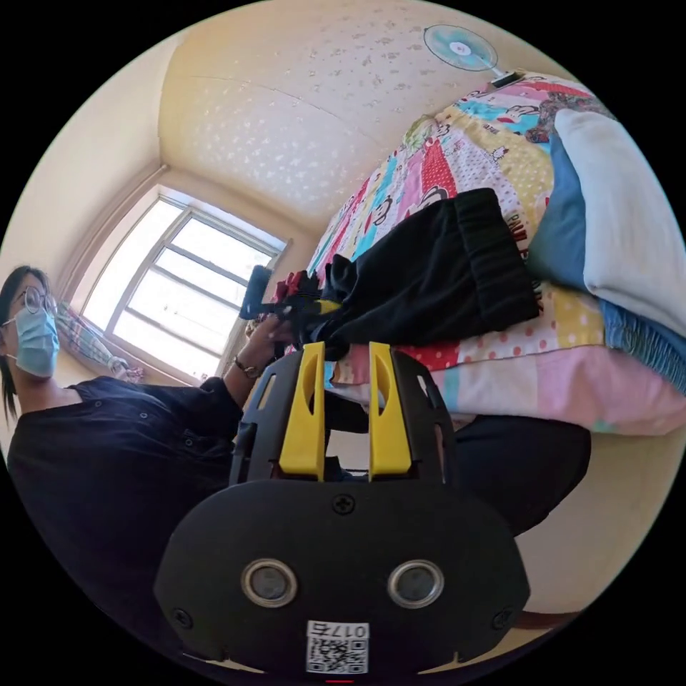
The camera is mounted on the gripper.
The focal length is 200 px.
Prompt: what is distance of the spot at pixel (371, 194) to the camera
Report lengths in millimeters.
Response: 962 millimeters

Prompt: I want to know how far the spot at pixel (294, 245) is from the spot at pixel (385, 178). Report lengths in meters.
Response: 1.473 meters

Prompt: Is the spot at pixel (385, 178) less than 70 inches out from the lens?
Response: yep

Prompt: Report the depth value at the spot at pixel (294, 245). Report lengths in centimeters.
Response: 210.9 centimeters

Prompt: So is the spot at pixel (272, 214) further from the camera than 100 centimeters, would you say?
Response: yep

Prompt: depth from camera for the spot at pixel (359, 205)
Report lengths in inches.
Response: 44.4 inches

